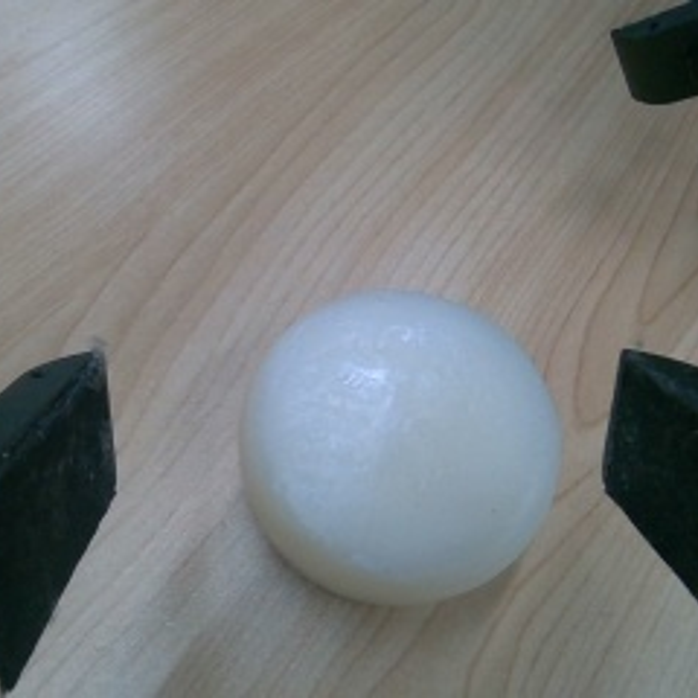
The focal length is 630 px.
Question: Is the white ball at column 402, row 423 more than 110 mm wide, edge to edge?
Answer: no

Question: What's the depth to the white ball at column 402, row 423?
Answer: From the lens, the white ball at column 402, row 423 is about 4.7 in away.

